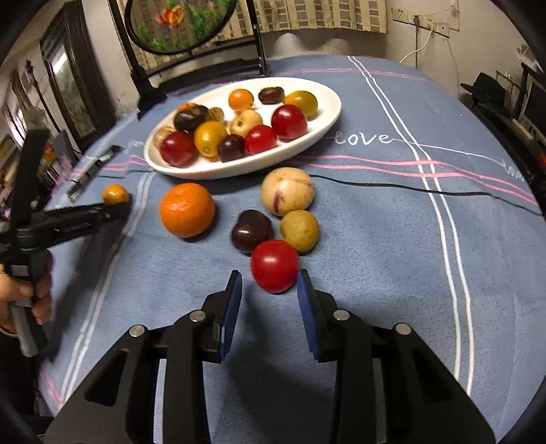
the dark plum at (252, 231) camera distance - 14cm.
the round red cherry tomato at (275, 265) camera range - 11cm.
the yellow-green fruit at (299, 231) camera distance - 13cm.
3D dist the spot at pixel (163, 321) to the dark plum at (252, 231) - 9cm.
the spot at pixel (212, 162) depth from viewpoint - 21cm.
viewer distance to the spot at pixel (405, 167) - 16cm.
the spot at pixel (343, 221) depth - 15cm.
